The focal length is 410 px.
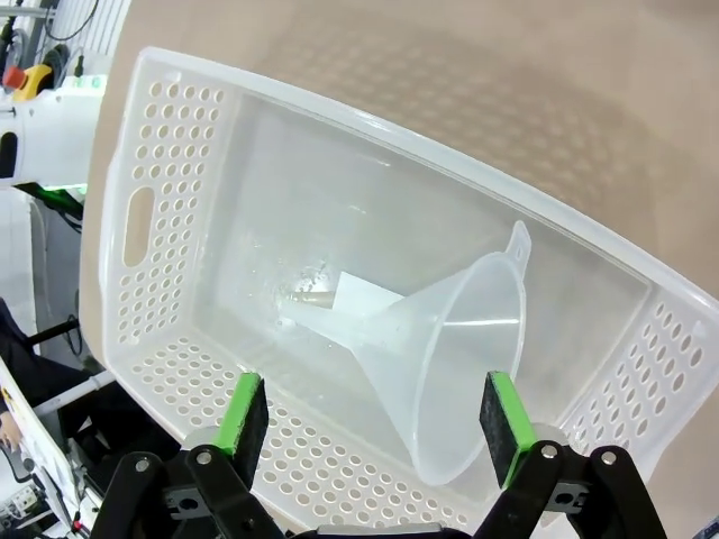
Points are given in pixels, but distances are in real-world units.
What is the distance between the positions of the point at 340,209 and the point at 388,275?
0.04 m

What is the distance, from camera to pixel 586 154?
0.17 metres

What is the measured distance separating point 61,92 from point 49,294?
8.044ft

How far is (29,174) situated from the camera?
379 mm

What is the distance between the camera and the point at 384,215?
0.21 metres

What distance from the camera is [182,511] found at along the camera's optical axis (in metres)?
0.09

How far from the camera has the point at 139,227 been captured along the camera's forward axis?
23.2 cm

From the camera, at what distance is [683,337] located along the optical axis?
0.412ft

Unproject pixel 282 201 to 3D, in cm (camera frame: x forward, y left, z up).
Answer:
(23.8, 4.8, 4.6)

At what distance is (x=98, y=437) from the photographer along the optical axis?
183.2 cm

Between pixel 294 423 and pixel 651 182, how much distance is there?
25.7 cm

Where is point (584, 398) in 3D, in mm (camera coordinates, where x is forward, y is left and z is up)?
(193, -122, -66)

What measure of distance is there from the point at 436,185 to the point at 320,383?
148 mm

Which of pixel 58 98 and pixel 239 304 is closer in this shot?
pixel 239 304

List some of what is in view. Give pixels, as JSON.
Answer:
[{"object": "funnel", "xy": [449, 336]}]

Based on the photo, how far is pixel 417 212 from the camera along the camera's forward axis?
0.680 ft

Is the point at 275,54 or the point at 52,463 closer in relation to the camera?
the point at 275,54

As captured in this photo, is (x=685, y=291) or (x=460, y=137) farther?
(x=460, y=137)
